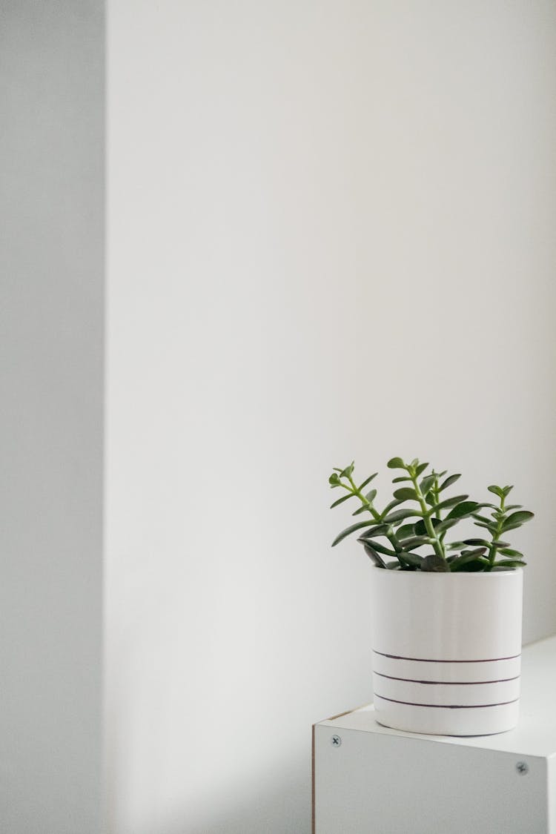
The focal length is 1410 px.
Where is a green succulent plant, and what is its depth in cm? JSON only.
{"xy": [430, 522], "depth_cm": 119.3}
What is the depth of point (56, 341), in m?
1.236
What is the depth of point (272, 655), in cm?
139.1
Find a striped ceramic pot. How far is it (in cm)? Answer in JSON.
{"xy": [447, 652], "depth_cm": 115.2}
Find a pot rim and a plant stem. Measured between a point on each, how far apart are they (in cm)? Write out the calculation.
Pot rim: at (454, 573), depth ≈ 115.9 cm
Plant stem: at (427, 517), depth ≈ 118.4 cm
Difference in the image plane ≈ 4.8 cm
Depth difference = 118.4 - 115.9 = 2.5 cm
Total distance = sqrt(difference in the image plane^2 + depth difference^2) = sqrt(4.8^2 + 2.5^2) = 5.4 cm
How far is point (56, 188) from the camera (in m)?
1.241
